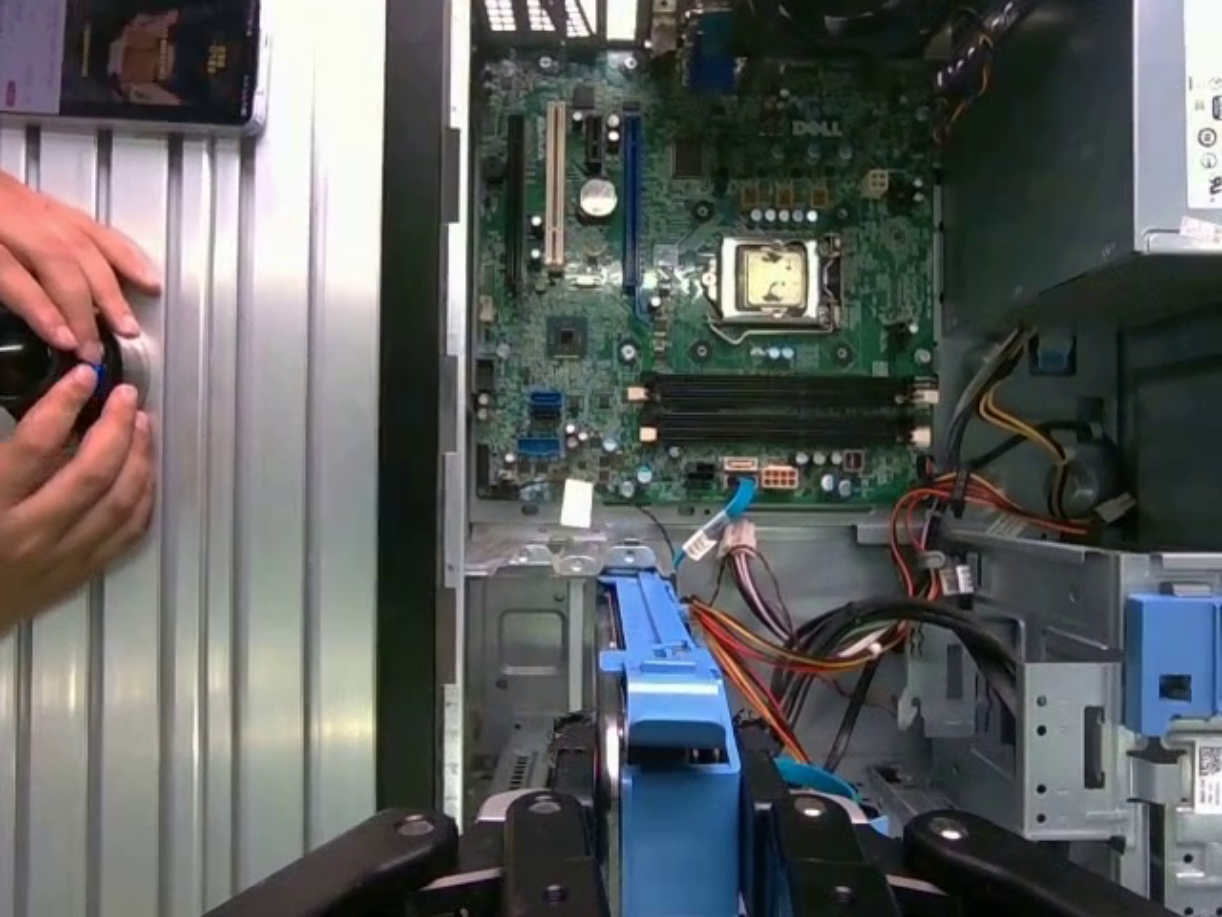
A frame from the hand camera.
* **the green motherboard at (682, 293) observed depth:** 40.7cm
